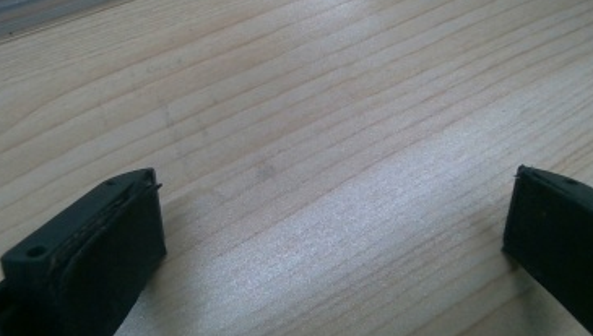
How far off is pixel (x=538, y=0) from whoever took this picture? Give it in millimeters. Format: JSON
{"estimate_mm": 136}
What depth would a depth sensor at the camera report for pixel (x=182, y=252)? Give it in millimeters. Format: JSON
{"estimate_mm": 96}
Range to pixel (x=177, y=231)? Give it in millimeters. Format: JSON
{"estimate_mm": 98}
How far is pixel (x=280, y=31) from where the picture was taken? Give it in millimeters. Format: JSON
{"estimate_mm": 130}
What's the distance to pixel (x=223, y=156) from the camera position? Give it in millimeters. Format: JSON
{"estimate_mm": 108}
